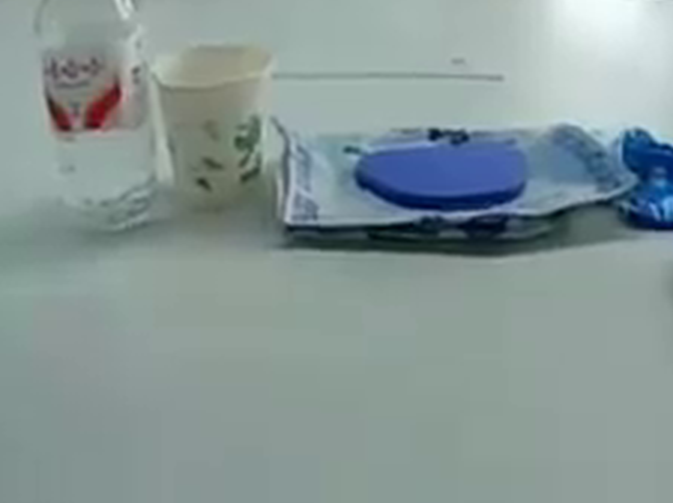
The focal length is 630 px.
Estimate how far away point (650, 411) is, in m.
0.26
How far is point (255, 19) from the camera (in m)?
0.67
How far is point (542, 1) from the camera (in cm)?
87.8
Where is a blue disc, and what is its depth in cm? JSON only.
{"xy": [432, 175], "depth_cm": 37.4}
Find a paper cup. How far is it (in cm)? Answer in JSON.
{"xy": [225, 115], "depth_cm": 31.4}
